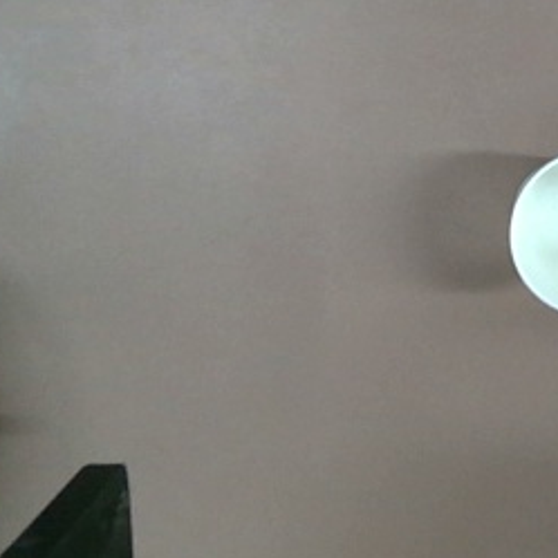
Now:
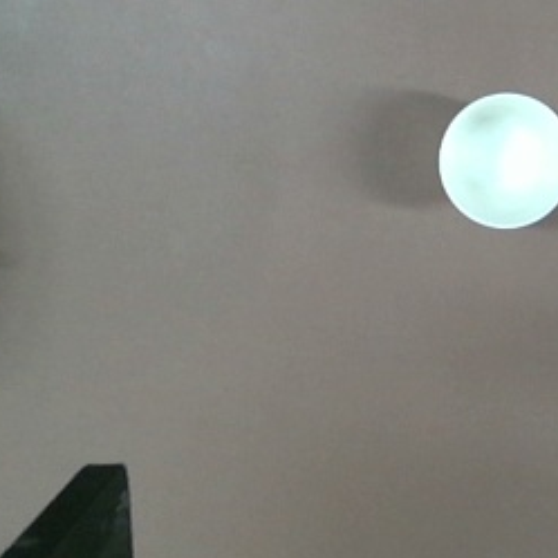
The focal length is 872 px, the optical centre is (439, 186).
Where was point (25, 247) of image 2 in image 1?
[46, 406]
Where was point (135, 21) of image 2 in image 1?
[125, 126]
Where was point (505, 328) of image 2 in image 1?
out of view
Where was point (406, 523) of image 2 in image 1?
out of view
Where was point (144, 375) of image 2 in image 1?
[205, 531]
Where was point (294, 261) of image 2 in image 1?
[356, 374]
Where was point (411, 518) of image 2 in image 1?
out of view
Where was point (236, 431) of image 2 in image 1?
out of view
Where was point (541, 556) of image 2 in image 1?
out of view
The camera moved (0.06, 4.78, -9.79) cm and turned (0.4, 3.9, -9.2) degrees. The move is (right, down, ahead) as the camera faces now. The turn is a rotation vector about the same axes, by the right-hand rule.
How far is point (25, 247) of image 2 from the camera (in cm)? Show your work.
Match in image 1: (46, 406)
Lens distortion: small
Without the rotation = (46, 406) rotated by (-0.4, -3.9, 9.2) degrees = (-61, 347)
Disparity in y = 347 - 247 = 100 px
Pixels from centre = 347 - 186 = 161 px
Depth = (focal length * move down - pixels from centre * move ahead) / disparity = (872 * 4.78 - 161 * (-9.79)) / 100 = (4168.16 - (-1576.19)) / 100 = 5744.35 / 100 = 57.4 cm
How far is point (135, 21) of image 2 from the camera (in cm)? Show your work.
Match in image 1: (125, 126)
Lens distortion: small
Without the rotation = (125, 126) rotated by (-0.4, -3.9, 9.2) degrees = (70, 75)
Disparity in x = 70 - 135 = -65 px
Pixels from centre = 70 - 439 = -369 px
Depth = (focal length * move right - pixels from centre * move ahead) / disparity = (872 * 0.06 - (-369) * (-9.79)) / (-65) = (52.32 - 3612.51) / (-65) = -3560.19 / (-65) = 54.8 cm
